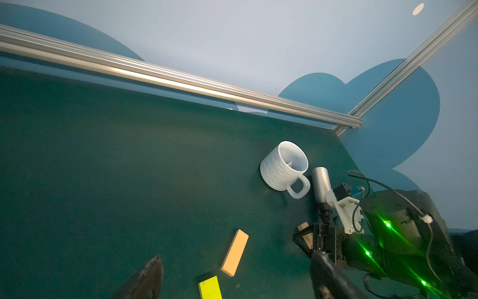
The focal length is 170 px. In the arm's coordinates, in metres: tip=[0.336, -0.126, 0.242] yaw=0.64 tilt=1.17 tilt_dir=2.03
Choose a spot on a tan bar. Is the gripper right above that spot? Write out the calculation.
Tan bar: at (234, 252)
Going straight down, the gripper lands at: (178, 291)
Error right in the picture ≈ 0.090 m
Error up in the picture ≈ 0.055 m
Picture right, in the arm's axes = (cos(yaw), sin(yaw)) = (cos(0.64), sin(0.64)) = (0.802, 0.597)
Picture up, in the arm's axes = (-sin(yaw), cos(yaw)) = (-0.597, 0.802)
Move = error right · picture right + error up · picture up = 0.090 · (0.802, 0.597) + 0.055 · (-0.597, 0.802) = (0.039, 0.098) m
Target = tip + move = (0.336, -0.126) + (0.039, 0.098) = (0.375, -0.028) m
Length of the move = √(0.039² + 0.098²) = 0.105 m
Lined up (within 0.02 m)? 0.105 ≥ 0.02, so no
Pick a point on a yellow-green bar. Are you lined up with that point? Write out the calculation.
Yellow-green bar: at (209, 288)
Going straight down, the gripper lands at: (178, 291)
Error right in the picture ≈ 0.046 m
Error up in the picture ≈ 0.003 m
Picture right, in the arm's axes = (cos(yaw), sin(yaw)) = (cos(0.64), sin(0.64)) = (0.802, 0.597)
Picture up, in the arm's axes = (-sin(yaw), cos(yaw)) = (-0.597, 0.802)
Move = error right · picture right + error up · picture up = 0.046 · (0.802, 0.597) + 0.003 · (-0.597, 0.802) = (0.035, 0.030) m
Target = tip + move = (0.336, -0.126) + (0.035, 0.030) = (0.371, -0.096) m
Length of the move = √(0.035² + 0.030²) = 0.046 m
Lined up (within 0.02 m)? 0.046 ≥ 0.02, so no
